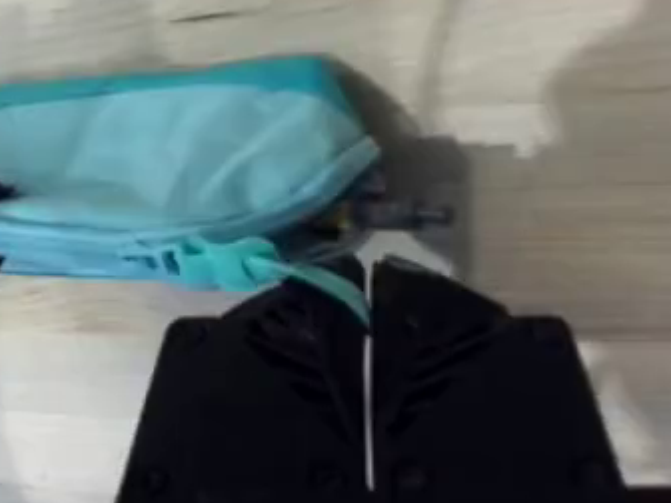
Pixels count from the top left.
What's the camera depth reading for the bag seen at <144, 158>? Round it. roughly 24 cm
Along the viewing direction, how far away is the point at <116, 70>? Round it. roughly 31 cm
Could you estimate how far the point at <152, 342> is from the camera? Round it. roughly 35 cm
